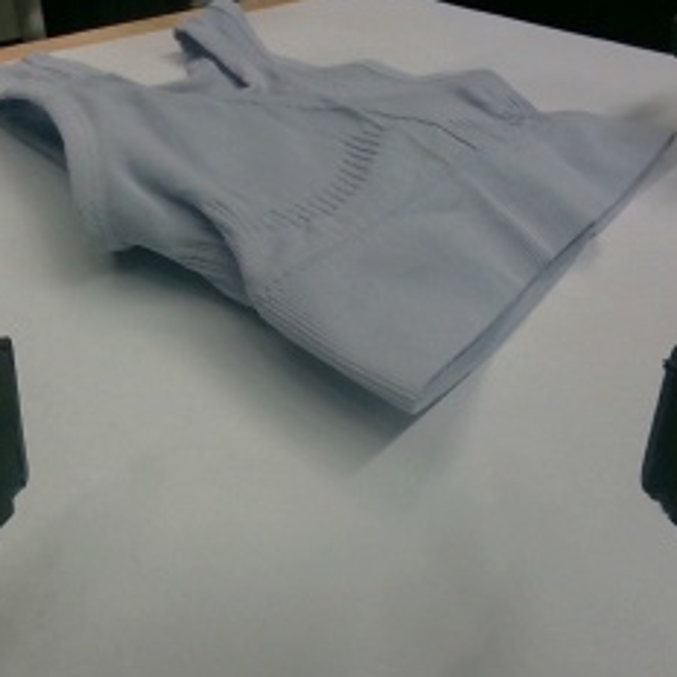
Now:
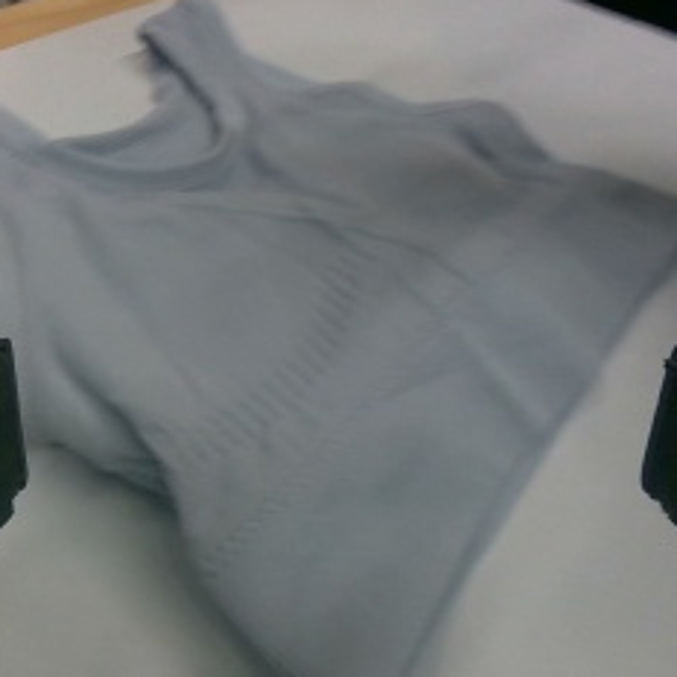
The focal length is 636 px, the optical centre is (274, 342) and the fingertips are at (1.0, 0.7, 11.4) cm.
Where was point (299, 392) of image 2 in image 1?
[333, 205]
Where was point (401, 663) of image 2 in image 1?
[436, 369]
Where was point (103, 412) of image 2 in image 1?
[170, 204]
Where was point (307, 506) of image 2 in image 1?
[348, 266]
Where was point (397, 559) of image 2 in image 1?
[427, 312]
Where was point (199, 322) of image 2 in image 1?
[246, 163]
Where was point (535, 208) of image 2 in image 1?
[528, 130]
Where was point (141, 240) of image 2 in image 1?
[193, 114]
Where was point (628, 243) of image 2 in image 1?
[612, 153]
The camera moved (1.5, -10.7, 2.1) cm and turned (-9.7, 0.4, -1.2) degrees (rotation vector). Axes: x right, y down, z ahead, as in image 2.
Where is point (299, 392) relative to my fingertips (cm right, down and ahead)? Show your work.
Same point in image 1: (333, 205)
Lens distortion: small
With the camera's turn undone = (333, 205) rotated by (9.7, -0.4, 1.2) degrees = (336, 88)
Shift in y = 88 − 392 = -304 px
Pixels from centre = 88 − 342 = -254 px
Depth = (focal length × move down − pixels from centre × move ahead) ÷ shift = (636 × (-10.7) − (-254) × 2.1) ÷ (-304) = (-6805.2 − (-533.4)) ÷ (-304) = -6271.8 ÷ (-304) = 20.6 cm
Right of the camera = (x − centre x) × depth ÷ focal length = (299 − 274) × 20.6 ÷ 636 = 0.8 cm
Down from the camera = (y − centre y) × depth ÷ focal length = (392 − 342) × 20.6 ÷ 636 = 1.6 cm
Offset = (right, down, depth) − fingertips = (0.8, 1.6, 20.6) − (1.0, 0.7, 11.4) = (-0.2, 0.9, 9.2) cm
Between the fingers? no
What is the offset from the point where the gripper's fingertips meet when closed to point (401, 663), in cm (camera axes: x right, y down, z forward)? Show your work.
Same point in image 1: (436, 369)
Lens distortion: small
With the camera's turn undone = (436, 369) rotated by (9.7, -0.4, 1.2) degrees = (433, 264)
Shift in y = 264 − 663 = -399 px
Pixels from centre = 264 − 342 = -78 px
Depth = (focal length × move down − pixels from centre × move ahead) ÷ shift = (636 × (-10.7) − (-78) × 2.1) ÷ (-399) = (-6805.2 − (-163.8)) ÷ (-399) = -6641.4 ÷ (-399) = 16.6 cm
Right of the camera = (x − centre x) × depth ÷ focal length = (401 − 274) × 16.6 ÷ 636 = 3.3 cm
Down from the camera = (y − centre y) × depth ÷ focal length = (663 − 342) × 16.6 ÷ 636 = 8.4 cm
Offset = (right, down, depth) − fingertips = (3.3, 8.4, 16.6) − (1.0, 0.7, 11.4) = (2.3, 7.7, 5.2) cm
Between the fingers? no
